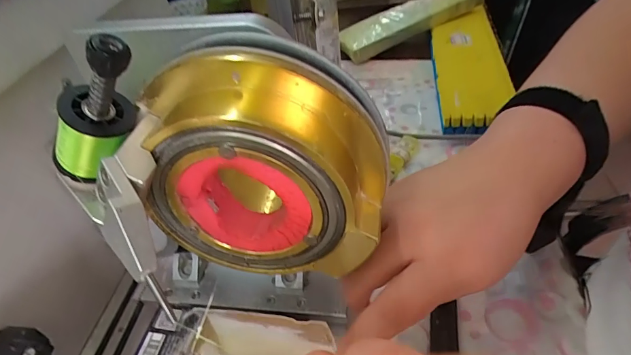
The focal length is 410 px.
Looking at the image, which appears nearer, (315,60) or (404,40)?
(315,60)

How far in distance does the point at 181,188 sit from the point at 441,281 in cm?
13.4

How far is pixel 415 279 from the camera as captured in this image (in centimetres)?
20.2

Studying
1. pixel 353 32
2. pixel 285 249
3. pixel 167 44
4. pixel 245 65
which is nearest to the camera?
pixel 245 65

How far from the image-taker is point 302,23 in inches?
13.13

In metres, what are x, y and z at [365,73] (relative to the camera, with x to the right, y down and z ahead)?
(0.068, -0.141, 0.549)

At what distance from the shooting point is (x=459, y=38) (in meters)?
0.562

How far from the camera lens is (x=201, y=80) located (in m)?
0.158

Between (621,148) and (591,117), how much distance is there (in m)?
0.072

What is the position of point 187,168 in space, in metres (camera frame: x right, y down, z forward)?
(-0.052, -0.003, 0.166)

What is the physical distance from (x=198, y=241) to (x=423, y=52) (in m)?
0.541

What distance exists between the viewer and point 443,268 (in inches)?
8.07

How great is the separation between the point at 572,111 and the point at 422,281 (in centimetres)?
14.1

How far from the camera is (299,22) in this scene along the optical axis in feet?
1.096

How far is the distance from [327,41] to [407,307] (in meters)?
0.368

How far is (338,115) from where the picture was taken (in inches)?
6.36

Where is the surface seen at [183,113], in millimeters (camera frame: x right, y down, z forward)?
(-56, -27, 171)

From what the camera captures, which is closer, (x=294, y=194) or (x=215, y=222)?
(x=294, y=194)

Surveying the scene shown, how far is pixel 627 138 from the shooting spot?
29.0cm

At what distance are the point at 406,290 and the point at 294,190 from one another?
8.1 centimetres

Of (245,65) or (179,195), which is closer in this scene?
(245,65)

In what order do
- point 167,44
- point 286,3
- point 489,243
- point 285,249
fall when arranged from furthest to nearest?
point 286,3 > point 489,243 > point 285,249 > point 167,44

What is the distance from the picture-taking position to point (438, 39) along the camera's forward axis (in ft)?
1.770
